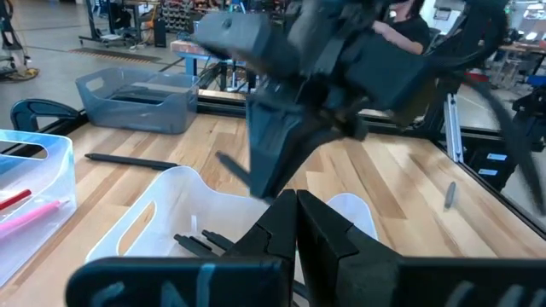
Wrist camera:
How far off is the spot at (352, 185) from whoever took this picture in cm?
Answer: 43.6
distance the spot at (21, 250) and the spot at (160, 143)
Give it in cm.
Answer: 25.5
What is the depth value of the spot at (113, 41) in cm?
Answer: 484.8
